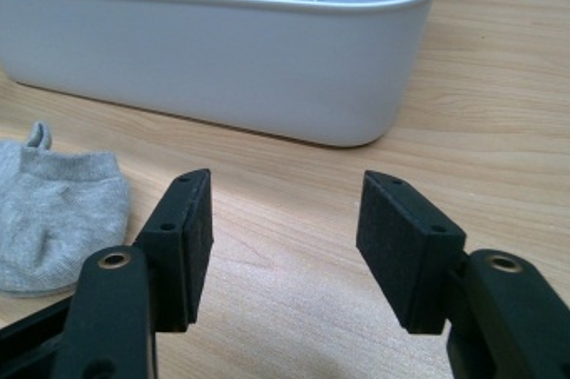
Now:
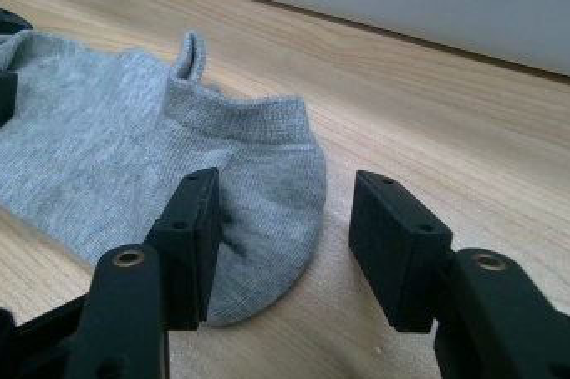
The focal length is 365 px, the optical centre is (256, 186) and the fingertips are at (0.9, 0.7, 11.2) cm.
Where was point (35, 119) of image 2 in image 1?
out of view
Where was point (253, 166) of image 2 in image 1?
[82, 195]
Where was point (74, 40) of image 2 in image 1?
out of view
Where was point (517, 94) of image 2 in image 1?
[258, 149]
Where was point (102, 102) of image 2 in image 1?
out of view
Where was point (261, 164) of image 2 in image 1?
[87, 193]
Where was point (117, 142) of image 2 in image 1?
out of view
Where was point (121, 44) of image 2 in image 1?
out of view
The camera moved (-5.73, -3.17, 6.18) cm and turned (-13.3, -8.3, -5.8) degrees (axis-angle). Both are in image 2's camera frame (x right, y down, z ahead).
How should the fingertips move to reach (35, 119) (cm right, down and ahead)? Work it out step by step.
Match in image 1: out of view, so can't triangulate
Depth by eye ≈ 13.7 cm
Right of the camera = (x − centre x) × depth / focal length = (35 − 256) × 13.7 / 365 = -8.3 cm
Down from the camera = (y − centre y) × depth / focal length = (119 − 186) × 13.7 / 365 = -2.5 cm
From the fingertips = (right, down, depth) − fingertips = (-8.3, -2.5, 13.7) − (0.9, 0.7, 11.2) = (-9.2, -3.2, 2.5) cm
Between the fingers? no
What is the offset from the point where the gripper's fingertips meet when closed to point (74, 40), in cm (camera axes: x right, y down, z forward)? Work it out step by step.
Match in image 1: out of view, so can't triangulate
Depth by eye ≈ 16.4 cm
Right of the camera = (x − centre x) × depth / focal length = (74 − 256) × 16.4 / 365 = -8.2 cm
Down from the camera = (y − centre y) × depth / focal length = (40 − 186) × 16.4 / 365 = -6.6 cm
From the fingertips = (right, down, depth) − fingertips = (-8.2, -6.6, 16.4) − (0.9, 0.7, 11.2) = (-9.1, -7.3, 5.2) cm
Between the fingers? no
